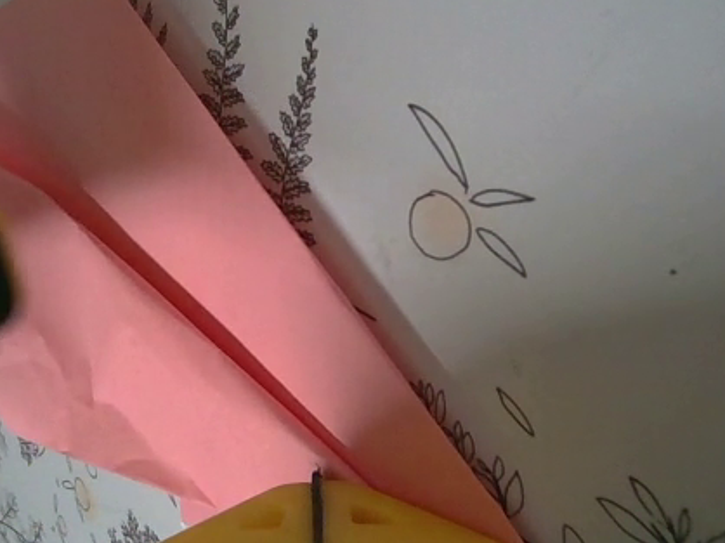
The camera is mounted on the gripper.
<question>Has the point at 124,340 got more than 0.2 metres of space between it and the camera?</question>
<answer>No.</answer>
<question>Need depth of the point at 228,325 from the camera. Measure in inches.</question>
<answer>Close to 4.2 inches.</answer>
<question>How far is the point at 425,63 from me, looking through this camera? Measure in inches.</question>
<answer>That's 2.9 inches.</answer>
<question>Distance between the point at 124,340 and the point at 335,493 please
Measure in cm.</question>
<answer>6.2 centimetres or so.</answer>
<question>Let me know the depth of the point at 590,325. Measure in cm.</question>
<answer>Looks like 6.6 centimetres.</answer>
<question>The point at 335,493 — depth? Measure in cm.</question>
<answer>8.5 centimetres.</answer>
